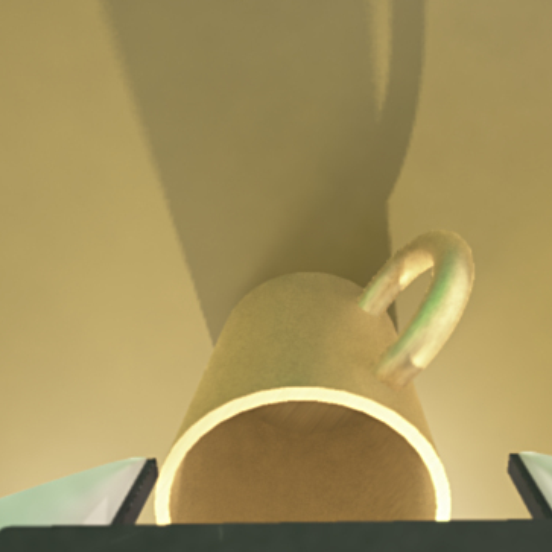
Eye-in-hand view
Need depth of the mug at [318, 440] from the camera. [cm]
20.3 cm.

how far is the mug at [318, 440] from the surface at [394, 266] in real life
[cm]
8.2 cm.

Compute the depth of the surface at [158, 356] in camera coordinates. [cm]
20.7 cm.

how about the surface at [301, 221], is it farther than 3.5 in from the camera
Yes.

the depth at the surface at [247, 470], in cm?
17.5 cm.

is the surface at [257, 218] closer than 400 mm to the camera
Yes.

